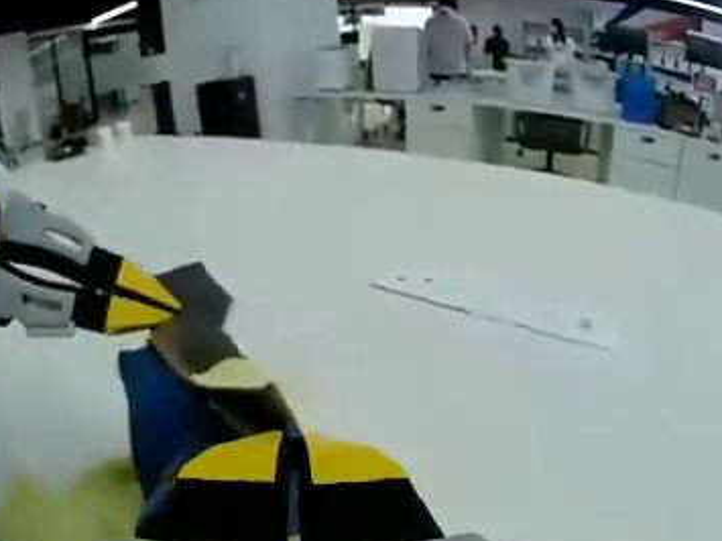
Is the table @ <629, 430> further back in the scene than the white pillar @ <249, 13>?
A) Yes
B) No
B
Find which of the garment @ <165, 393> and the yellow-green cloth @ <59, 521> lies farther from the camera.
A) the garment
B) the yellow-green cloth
A
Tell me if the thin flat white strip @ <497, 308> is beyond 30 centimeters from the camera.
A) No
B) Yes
B
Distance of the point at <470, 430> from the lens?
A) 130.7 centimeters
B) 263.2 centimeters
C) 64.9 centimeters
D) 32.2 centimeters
D
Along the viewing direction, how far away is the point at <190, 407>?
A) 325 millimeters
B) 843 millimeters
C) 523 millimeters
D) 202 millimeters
A
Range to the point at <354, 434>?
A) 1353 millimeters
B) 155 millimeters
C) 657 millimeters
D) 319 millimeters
D
